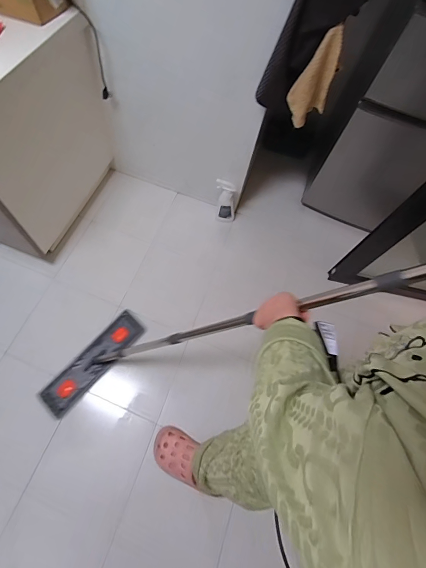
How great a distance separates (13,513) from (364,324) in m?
1.384

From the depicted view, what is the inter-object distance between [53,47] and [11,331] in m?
1.063

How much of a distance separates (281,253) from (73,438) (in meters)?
1.098

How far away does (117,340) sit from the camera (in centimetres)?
128.2

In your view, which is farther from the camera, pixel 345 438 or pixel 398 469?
pixel 345 438

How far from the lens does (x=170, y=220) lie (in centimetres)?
151.4

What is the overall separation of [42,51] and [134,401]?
1217 millimetres

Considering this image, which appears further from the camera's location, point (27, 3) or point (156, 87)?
point (156, 87)

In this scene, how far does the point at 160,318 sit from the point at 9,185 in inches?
30.75

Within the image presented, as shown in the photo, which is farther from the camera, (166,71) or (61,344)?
(61,344)

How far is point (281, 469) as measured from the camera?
0.271m

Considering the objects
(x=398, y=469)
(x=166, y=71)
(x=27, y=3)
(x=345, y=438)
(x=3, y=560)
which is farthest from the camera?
(x=3, y=560)

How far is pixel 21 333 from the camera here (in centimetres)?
125.9

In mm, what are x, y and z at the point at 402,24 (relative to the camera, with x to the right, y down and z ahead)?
(900, -1245, 1337)

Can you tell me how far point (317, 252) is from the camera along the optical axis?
5.111 feet

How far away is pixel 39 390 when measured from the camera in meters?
1.221

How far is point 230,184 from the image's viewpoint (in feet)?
4.170

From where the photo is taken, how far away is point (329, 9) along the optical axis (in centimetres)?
60.5

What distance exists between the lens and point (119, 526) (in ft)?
3.974

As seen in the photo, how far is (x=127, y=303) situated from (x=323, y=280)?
2.845 ft

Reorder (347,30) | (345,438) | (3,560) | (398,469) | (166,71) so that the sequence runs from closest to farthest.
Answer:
(398,469)
(345,438)
(166,71)
(3,560)
(347,30)

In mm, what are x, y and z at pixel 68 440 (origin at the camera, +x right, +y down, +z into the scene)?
(-514, 503, 1265)

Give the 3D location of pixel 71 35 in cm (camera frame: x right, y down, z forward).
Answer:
(-44.1, -77.7, 82.3)
